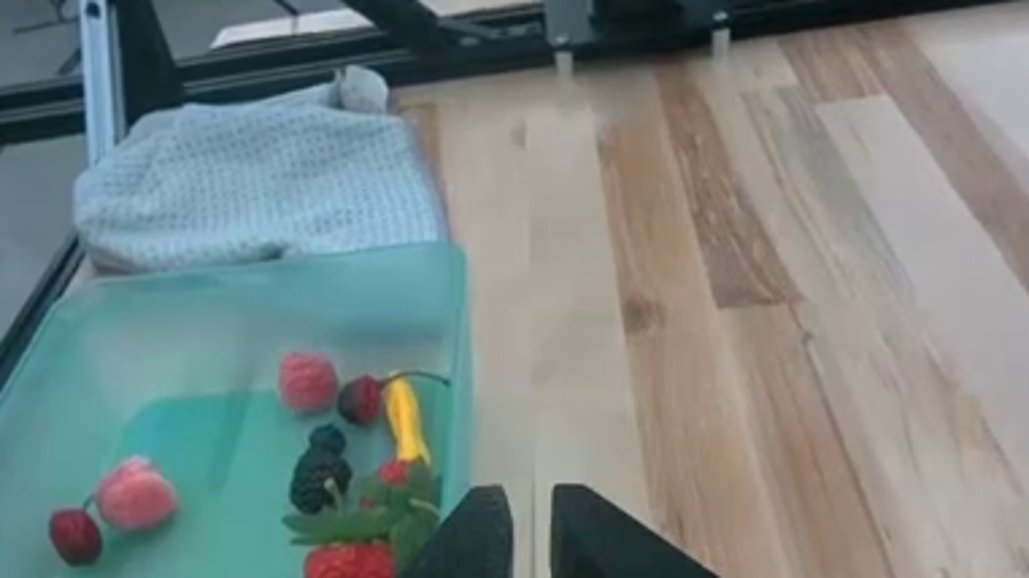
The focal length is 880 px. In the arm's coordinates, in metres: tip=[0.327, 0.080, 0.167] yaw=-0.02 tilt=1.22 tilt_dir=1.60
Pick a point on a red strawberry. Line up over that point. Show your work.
Red strawberry: at (349, 568)
Going straight down, the gripper lands: below the image
Error right in the image ≈ -0.056 m
Error up in the image ≈ 0.083 m
Image right, in the arm's axes = (cos(yaw), sin(yaw)) = (cos(-0.02), sin(-0.02)) = (1.000, -0.020)
Image up, in the arm's axes = (-sin(yaw), cos(yaw)) = (0.020, 1.000)
Move = error right · image right + error up · image up = -0.056 · (1.000, -0.020) + 0.083 · (0.020, 1.000) = (-0.054, 0.084) m
Goal = tip + move = (0.327, 0.080) + (-0.054, 0.084) = (0.273, 0.164) m
Distance to move = √((-0.054)² + 0.084²) = 0.100 m
Lined up already (within 0.02 m)? 0.100 ≥ 0.02, so no
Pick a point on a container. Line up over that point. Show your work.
Container: at (147, 371)
Going straight down, the gripper lands: below the image
Error right in the image ≈ -0.180 m
Error up in the image ≈ 0.245 m
Image right, in the arm's axes = (cos(yaw), sin(yaw)) = (cos(-0.02), sin(-0.02)) = (1.000, -0.020)
Image up, in the arm's axes = (-sin(yaw), cos(yaw)) = (0.020, 1.000)
Move = error right · image right + error up · image up = -0.180 · (1.000, -0.020) + 0.245 · (0.020, 1.000) = (-0.175, 0.249) m
Goal = tip + move = (0.327, 0.080) + (-0.175, 0.249) = (0.152, 0.329) m
Distance to move = √((-0.175)² + 0.249²) = 0.304 m
Lined up already (within 0.02 m)? 0.304 ≥ 0.02, so no
